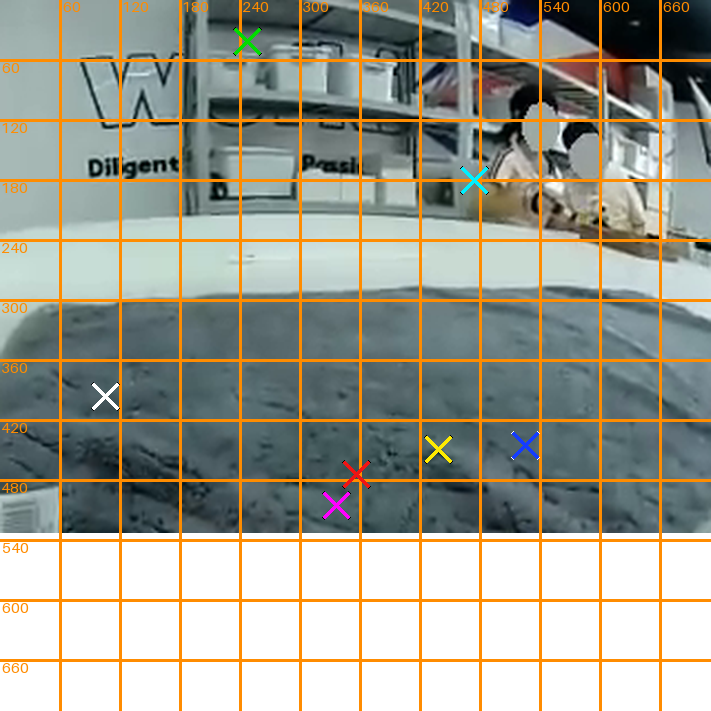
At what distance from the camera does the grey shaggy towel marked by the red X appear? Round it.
About 15 cm from the camera.
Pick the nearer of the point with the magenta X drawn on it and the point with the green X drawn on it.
It looks like the point with the magenta X drawn on it is nearer.
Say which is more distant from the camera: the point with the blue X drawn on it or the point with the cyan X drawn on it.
The point with the cyan X drawn on it lies farther out.
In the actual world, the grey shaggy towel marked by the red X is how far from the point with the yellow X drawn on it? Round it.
Around 4 cm, point to point.
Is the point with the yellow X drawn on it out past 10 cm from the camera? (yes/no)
Yes.
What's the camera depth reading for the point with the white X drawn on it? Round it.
Estimated at 18 cm.
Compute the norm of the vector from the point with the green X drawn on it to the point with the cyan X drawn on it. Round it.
That's roughly 165 cm.
